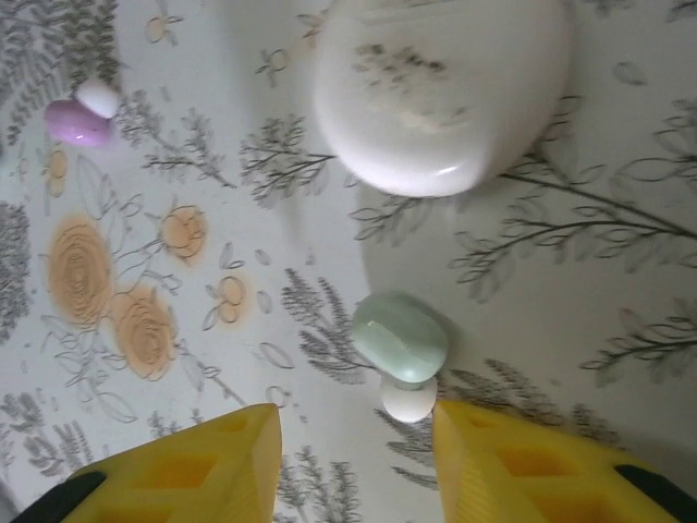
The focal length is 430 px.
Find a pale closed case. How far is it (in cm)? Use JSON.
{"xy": [441, 92], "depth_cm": 7.2}
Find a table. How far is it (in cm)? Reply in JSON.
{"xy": [610, 218], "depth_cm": 7.9}
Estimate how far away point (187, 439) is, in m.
0.073
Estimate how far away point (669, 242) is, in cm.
7.5
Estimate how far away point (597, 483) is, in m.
0.059
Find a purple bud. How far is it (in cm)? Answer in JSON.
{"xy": [75, 122], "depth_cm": 13.7}
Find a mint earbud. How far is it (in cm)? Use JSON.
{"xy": [402, 338], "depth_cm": 9.5}
